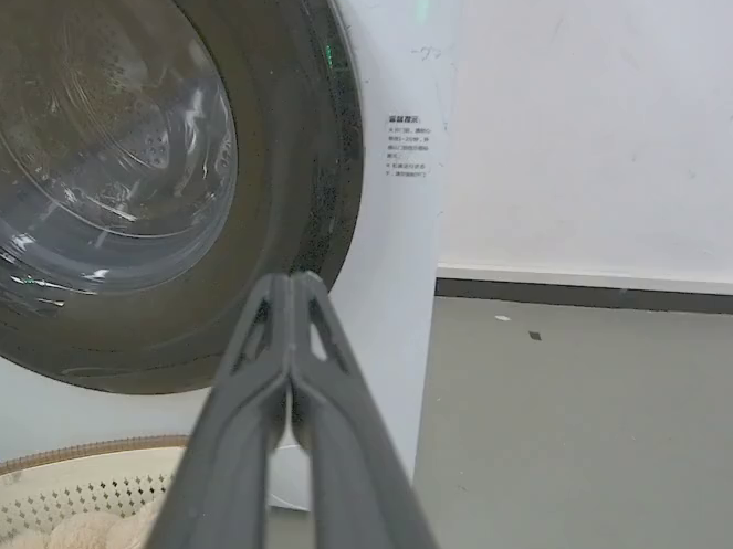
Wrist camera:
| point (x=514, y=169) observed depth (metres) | 0.94 |
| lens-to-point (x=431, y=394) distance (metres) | 0.86 |
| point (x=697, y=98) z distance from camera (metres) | 0.86 |
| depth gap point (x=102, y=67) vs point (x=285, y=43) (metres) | 0.09 |
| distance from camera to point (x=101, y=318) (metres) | 0.49 |
